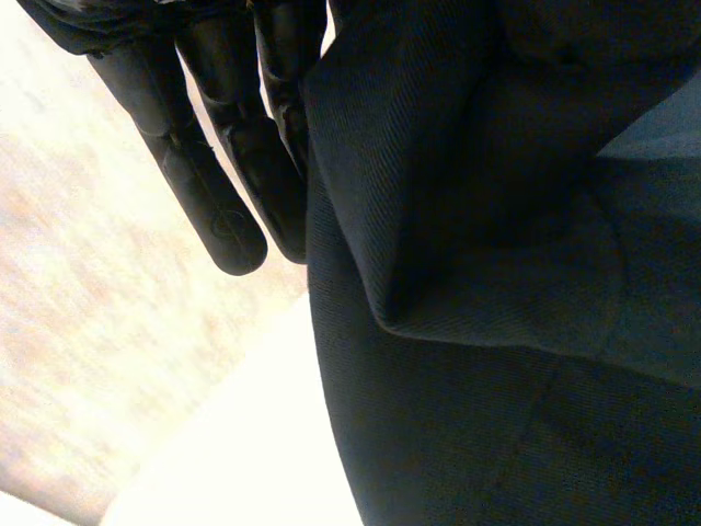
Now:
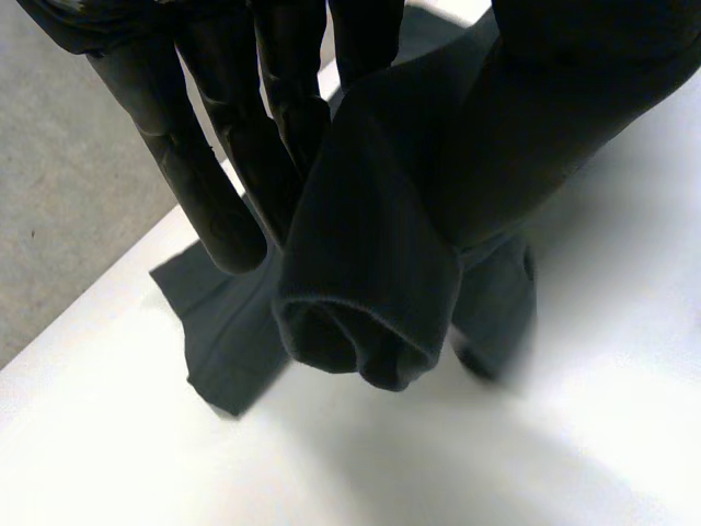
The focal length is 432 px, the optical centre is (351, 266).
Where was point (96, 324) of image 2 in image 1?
[258, 404]
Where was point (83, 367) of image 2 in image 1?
[253, 444]
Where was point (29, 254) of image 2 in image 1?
[204, 340]
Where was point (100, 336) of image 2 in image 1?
[263, 417]
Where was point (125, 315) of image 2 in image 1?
[282, 399]
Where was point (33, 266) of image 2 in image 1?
[207, 349]
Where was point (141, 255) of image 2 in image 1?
[288, 340]
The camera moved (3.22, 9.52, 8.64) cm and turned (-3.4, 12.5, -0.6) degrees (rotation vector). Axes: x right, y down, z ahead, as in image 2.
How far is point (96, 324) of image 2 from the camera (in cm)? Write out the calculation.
In image 1: (258, 404)
Lens distortion: small
Corrected for the turn = (258, 404) rotated by (3.4, -12.5, 0.6) degrees = (154, 384)
Parallax in y = 384 - 324 = 60 px
Pixels from centre = 384 - 266 = 118 px
Depth = (focal length × move down - pixels from centre × move ahead) / parallax = (432 × 9.52 - 118 × 8.64) / 60 = (4112.64 - 1019.52) / 60 = 3093.12 / 60 = 51.6 cm
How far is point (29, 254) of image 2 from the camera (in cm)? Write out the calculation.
In image 1: (204, 340)
Lens distortion: small
Corrected for the turn = (204, 340) rotated by (3.4, -12.5, 0.6) degrees = (90, 318)
Parallax in y = 318 - 254 = 64 px
Pixels from centre = 318 - 266 = 52 px
Depth = (focal length × move down - pixels from centre × move ahead) / parallax = (432 × 9.52 - 52 × 8.64) / 64 = (4112.64 - 449.28) / 64 = 3663.36 / 64 = 57.2 cm
